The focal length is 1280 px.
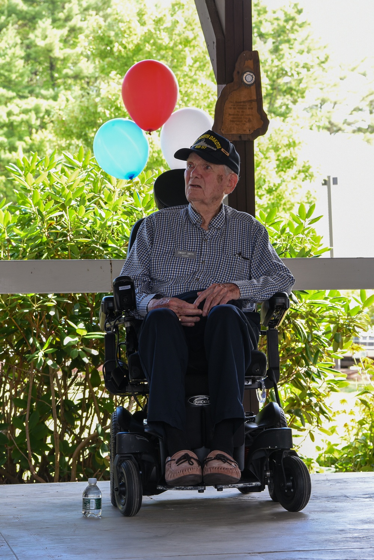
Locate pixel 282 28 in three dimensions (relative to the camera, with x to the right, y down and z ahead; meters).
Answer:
(2.27, -5.99, 30.42)

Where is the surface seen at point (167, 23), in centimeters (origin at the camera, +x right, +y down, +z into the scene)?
(-38, -499, 2477)

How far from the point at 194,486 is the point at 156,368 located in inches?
13.6

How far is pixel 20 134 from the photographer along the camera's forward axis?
28.9 meters

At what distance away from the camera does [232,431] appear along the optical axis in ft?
11.2

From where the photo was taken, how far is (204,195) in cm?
426

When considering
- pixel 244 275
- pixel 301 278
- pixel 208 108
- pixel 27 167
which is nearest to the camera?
pixel 244 275

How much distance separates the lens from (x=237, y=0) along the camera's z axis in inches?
205

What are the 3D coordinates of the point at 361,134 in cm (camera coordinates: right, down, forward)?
(480, -400, 3497)

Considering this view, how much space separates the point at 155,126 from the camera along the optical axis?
655 centimetres

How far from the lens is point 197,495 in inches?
169

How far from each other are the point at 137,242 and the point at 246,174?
1.18m

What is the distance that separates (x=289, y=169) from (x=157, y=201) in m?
20.1

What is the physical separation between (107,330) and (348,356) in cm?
1723

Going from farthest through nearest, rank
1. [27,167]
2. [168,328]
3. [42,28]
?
1. [42,28]
2. [27,167]
3. [168,328]

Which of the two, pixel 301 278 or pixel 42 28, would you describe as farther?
pixel 42 28

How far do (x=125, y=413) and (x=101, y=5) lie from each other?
29.3 meters

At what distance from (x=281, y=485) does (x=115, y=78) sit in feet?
71.2

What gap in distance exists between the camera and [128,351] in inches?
149

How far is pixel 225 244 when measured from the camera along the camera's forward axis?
14.0 ft

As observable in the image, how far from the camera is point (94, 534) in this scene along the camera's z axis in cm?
309

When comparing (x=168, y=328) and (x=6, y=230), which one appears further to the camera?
(x=6, y=230)

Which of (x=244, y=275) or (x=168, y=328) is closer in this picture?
(x=168, y=328)
